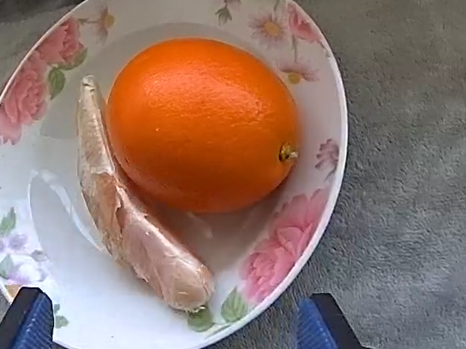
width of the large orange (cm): 7.1
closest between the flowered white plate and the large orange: large orange
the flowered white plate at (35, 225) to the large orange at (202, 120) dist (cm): 11.4
